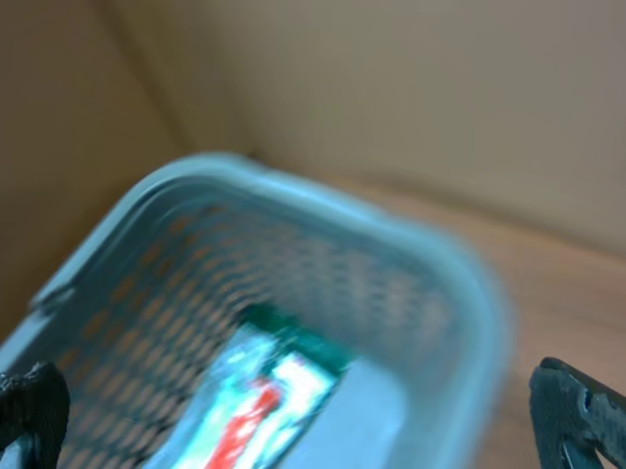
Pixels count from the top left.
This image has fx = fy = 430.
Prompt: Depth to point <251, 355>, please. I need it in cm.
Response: 49.7

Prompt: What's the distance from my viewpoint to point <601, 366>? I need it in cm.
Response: 47.6

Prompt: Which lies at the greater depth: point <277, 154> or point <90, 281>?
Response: point <277, 154>

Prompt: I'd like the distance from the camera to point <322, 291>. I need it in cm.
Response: 40.6

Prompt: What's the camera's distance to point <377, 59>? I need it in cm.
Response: 46.5

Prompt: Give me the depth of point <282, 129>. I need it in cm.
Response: 66.0

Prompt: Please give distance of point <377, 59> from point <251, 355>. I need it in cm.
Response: 36.5

